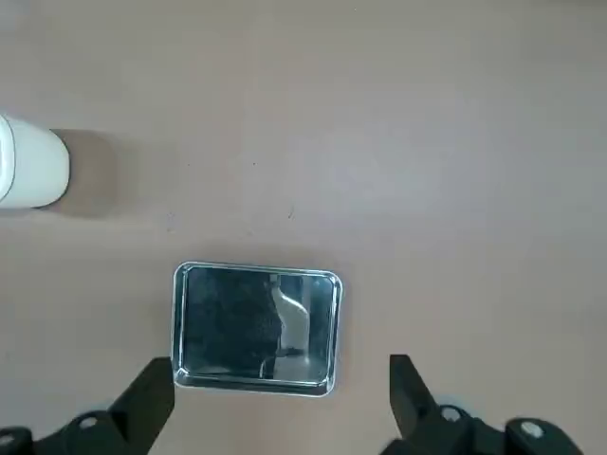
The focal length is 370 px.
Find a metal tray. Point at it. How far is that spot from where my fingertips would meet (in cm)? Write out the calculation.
Where the fingertips would meet: pixel (284, 357), depth ~ 15.6 cm
Metal tray: pixel (256, 327), depth ~ 58.6 cm
Ahead = object depth - fingertip depth = 58.6 - 15.6 = 43.0 cm
Right of the fingertips ~ -6.8 cm
Down from the fingertips ~ 10.3 cm
Total distance = sqrt(ahead**2 + right**2 + down**2) = sqrt(43.0**2 + (-6.8)**2 + 10.3**2) = 44.7 cm
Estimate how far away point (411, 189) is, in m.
0.58
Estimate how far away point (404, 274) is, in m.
0.59
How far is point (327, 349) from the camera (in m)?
0.59
